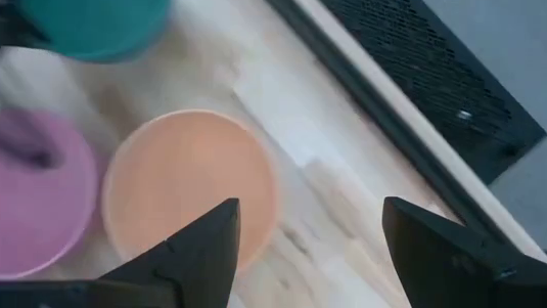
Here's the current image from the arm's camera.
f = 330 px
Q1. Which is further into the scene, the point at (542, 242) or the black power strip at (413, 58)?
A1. It's the point at (542, 242).

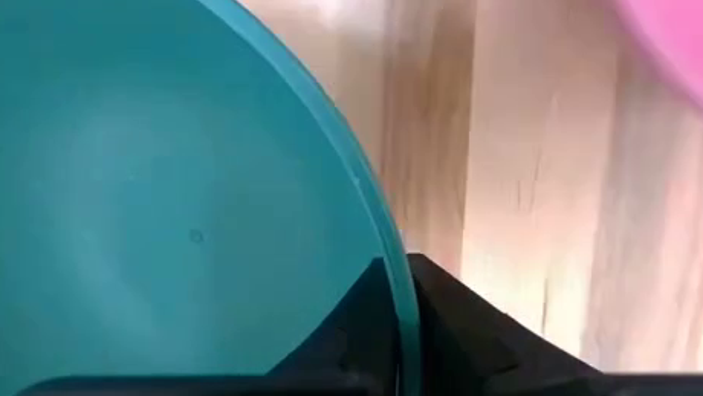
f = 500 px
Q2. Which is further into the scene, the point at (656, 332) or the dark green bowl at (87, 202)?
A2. It's the point at (656, 332).

